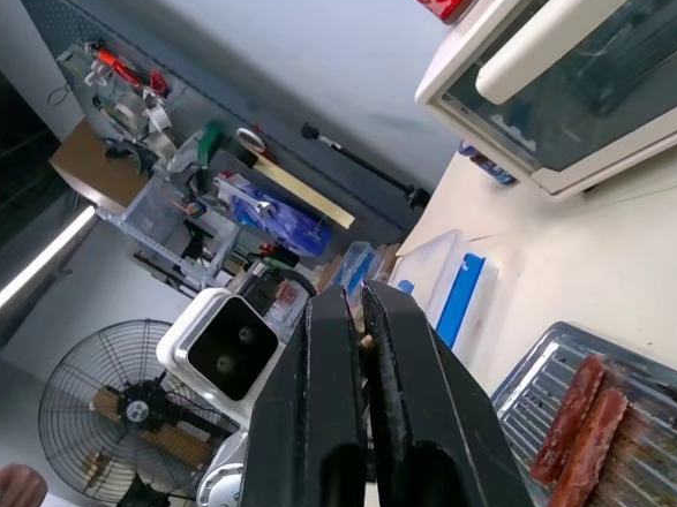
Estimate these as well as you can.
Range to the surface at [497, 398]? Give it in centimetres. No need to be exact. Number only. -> 36
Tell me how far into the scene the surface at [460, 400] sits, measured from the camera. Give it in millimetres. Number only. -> 64
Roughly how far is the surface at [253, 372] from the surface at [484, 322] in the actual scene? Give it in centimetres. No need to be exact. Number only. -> 32
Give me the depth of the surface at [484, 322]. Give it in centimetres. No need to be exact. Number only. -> 48
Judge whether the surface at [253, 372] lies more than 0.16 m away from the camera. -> yes
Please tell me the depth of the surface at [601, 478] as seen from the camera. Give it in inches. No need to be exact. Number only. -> 10
